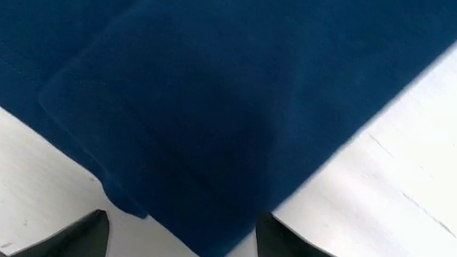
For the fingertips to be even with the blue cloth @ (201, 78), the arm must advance 33 millimeters.
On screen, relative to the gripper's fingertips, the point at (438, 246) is lower.
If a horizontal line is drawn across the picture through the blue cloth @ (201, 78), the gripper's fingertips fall below it.
